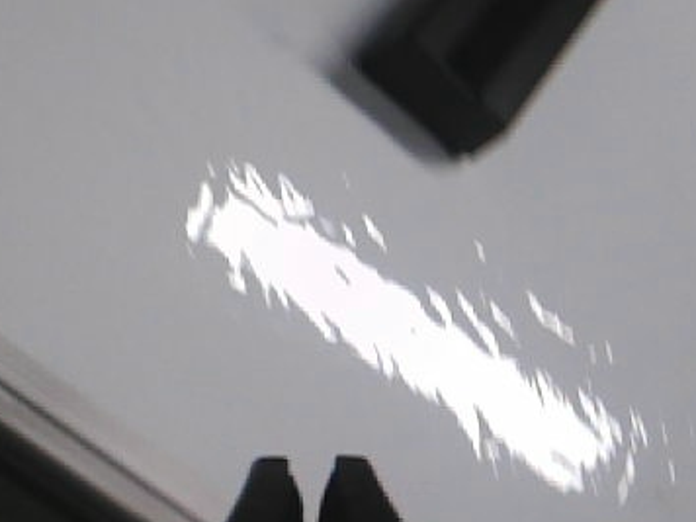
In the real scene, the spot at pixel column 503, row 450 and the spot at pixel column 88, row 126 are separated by 6.5 in, point to point.
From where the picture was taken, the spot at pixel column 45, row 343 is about 10.1 in away.
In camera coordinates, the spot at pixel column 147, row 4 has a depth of 11.6 in.
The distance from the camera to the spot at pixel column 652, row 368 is 13.9 in.
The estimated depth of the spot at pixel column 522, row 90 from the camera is 12.3 in.
